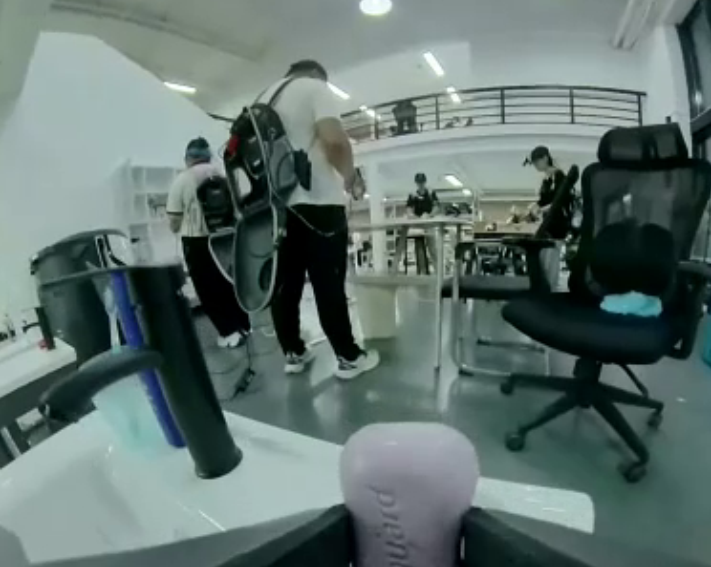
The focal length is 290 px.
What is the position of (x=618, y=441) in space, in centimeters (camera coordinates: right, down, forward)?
(88.2, 49.1, 61.8)

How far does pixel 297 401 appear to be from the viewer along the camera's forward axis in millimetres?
1226

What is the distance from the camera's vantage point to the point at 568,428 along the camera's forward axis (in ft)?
2.48

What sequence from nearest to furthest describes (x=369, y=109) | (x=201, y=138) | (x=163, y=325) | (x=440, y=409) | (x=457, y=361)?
1. (x=163, y=325)
2. (x=440, y=409)
3. (x=457, y=361)
4. (x=201, y=138)
5. (x=369, y=109)

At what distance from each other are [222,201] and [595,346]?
2121 millimetres

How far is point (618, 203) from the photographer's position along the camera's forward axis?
2.676ft

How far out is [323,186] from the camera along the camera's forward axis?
1.26 m

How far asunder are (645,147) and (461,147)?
4637mm

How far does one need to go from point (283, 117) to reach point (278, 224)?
1.454 feet

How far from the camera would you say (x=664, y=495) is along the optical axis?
364 mm

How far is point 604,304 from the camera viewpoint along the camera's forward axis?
0.70 metres

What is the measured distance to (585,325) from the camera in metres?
0.60

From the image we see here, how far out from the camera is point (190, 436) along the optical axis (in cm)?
21.4

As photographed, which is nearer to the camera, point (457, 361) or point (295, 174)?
point (295, 174)

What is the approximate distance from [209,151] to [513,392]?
237.8 cm

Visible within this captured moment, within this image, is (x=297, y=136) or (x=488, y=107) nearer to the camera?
(x=297, y=136)

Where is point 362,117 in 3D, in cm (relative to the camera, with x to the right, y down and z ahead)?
(4.0, -343.0, 591.0)

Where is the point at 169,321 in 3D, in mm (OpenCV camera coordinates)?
(-145, 23, 213)

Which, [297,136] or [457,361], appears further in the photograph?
[457,361]

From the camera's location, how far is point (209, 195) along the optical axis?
6.182ft

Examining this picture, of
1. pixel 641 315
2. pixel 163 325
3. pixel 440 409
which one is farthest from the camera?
pixel 440 409

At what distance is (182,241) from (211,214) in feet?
0.92

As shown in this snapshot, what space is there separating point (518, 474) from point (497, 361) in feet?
2.79
